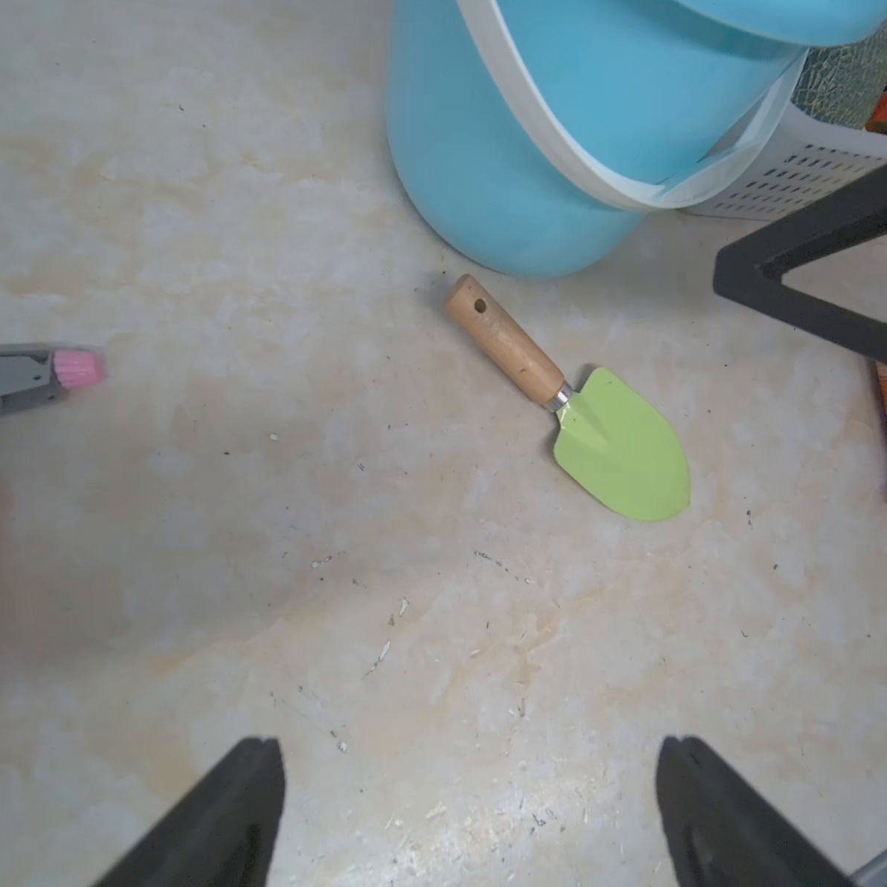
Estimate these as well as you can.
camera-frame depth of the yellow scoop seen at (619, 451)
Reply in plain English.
11.8 inches, roughly.

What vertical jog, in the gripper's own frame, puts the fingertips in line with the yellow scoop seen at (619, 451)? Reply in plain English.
Move 1.5 inches down.

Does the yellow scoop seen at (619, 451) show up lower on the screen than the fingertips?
No.

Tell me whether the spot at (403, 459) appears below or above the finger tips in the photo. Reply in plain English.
In the photo, the spot at (403, 459) is above the finger tips.

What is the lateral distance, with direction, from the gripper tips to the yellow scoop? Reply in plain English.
My estimate is 3.9 inches right.

